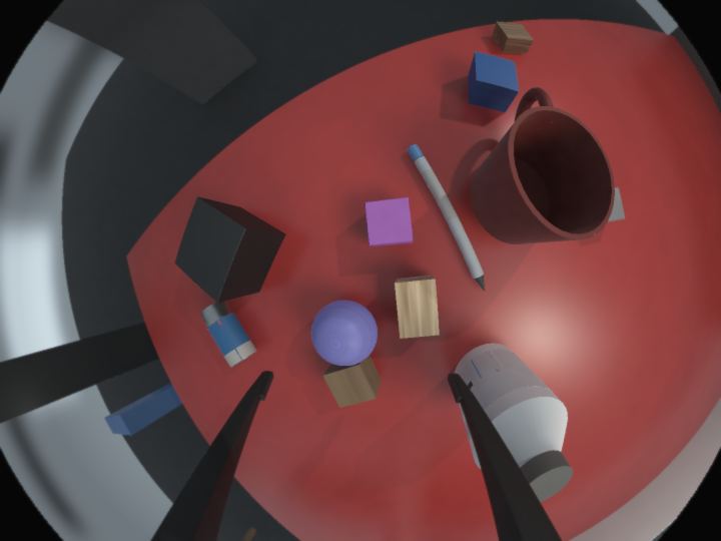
1. How far does the camera sit from the block at (417,307)? Use millimetres.
About 170 millimeters.
2. The ball at (343,333) or the bottle at (520,415), which one's closer?
The bottle.
3. Would you say the surface at (170,414) is behind the cube at (227,249), depth-wise, from the camera's view?
Yep.
4. How far does the battery at (227,333) lie from the point of view of this shot? Use millimetres.
About 207 millimeters.
5. Verify: the surface at (237,94) has smaller depth from the camera than the surface at (420,94).
Nope.
6. What's the straight distance from the ball at (343,333) over to the pen at (448,213)? Use millimetres.
About 119 millimeters.
7. Is the surface at (286,48) or is the surface at (486,31) the farther one from the camera?
The surface at (286,48).
